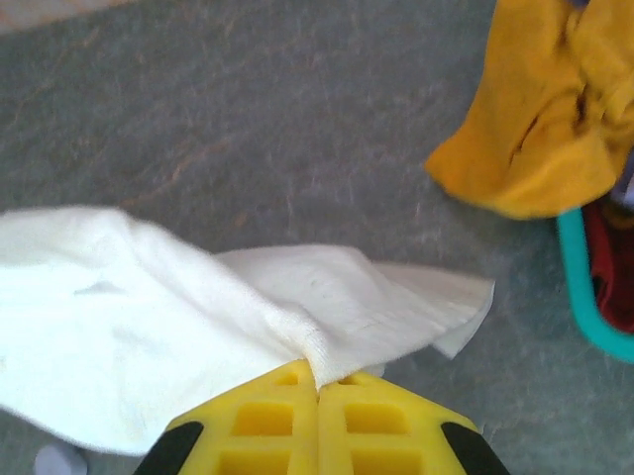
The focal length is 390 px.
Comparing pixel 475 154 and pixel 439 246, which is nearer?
pixel 475 154

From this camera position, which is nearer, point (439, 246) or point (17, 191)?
point (439, 246)

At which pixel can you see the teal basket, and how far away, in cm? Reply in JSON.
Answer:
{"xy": [584, 297], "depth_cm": 23.6}

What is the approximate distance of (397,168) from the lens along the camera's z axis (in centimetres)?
39.6

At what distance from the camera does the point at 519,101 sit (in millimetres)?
275

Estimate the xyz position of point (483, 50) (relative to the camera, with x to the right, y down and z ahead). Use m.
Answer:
(0.167, -0.188, 0.393)

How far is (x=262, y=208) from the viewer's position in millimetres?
433

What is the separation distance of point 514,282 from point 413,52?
26.0cm

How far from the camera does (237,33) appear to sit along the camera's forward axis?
49.2 centimetres

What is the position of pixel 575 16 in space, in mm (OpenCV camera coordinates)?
(171, -147, 259)

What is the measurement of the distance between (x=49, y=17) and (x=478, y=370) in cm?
78.2

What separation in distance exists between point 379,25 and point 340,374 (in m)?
0.45

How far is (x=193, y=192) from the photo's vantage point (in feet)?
1.52

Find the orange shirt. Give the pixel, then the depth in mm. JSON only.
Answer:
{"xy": [540, 109], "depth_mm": 261}

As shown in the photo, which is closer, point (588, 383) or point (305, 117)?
point (588, 383)

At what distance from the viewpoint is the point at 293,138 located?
438 mm

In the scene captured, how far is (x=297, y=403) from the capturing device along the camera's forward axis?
70 millimetres

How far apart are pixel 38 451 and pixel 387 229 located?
489 millimetres

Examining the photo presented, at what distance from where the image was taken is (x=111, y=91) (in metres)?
0.54
